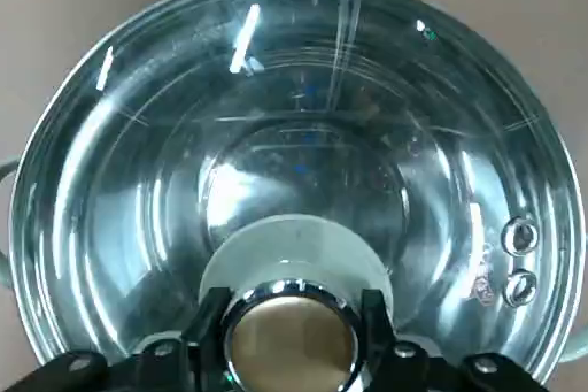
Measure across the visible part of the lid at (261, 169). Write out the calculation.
Physical size ≈ 23.4 cm
Edge pixels: (22, 160), (576, 183)
Size in pixels = √((576 − 22)² + (183 − 160)²) = 554 px
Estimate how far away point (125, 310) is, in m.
0.220
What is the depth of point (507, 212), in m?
0.209
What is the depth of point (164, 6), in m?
0.179
